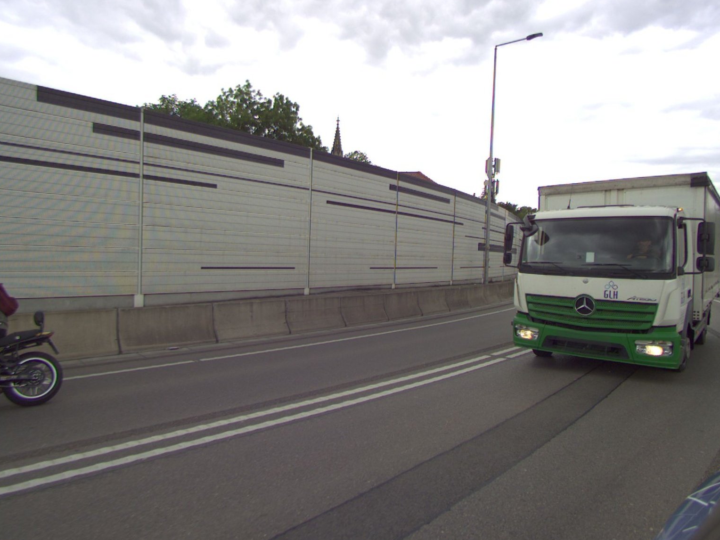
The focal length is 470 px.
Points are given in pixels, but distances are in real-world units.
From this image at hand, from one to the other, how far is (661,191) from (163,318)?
9332 mm

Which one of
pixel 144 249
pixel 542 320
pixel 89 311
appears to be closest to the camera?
pixel 542 320

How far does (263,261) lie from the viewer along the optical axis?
12.6 metres

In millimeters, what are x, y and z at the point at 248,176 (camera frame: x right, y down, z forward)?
(-2943, -2367, 12131)

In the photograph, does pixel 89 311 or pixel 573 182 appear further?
pixel 573 182

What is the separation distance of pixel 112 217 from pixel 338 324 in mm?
6106

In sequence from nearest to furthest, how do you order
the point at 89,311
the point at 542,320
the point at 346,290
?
the point at 542,320
the point at 89,311
the point at 346,290

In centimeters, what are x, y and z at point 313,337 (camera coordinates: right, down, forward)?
(-111, 152, 1094)

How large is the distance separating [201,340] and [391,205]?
30.6ft

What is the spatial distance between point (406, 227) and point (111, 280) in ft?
35.9

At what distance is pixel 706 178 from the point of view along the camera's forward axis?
770 centimetres

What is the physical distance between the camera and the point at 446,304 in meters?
17.5

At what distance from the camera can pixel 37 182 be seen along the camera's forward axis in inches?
343

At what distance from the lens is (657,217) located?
23.1 ft

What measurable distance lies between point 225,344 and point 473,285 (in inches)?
500

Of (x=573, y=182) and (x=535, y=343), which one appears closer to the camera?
(x=535, y=343)

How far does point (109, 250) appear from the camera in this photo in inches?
381

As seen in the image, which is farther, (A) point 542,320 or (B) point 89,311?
(B) point 89,311

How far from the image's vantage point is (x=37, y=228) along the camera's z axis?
8765 millimetres

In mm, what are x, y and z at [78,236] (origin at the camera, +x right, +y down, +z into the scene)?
(-5818, -657, 9266)

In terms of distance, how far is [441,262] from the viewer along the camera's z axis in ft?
66.8

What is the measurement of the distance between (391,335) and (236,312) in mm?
3645

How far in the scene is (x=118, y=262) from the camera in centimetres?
985
